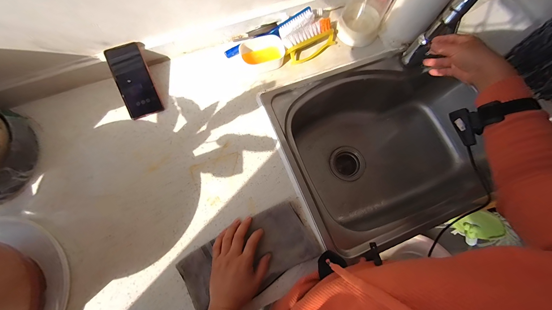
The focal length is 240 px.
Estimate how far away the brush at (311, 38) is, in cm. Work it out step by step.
Edges: (285, 54), (334, 30)
Physical size across the view ~ 13.4 cm
Apparent size = sqrt((334 - 285)**2 + (54 - 30)**2) = 55 px
Distance from the camera = focal length * physical size / apparent size = 240 * 13.4 / 55 = 58.5 cm
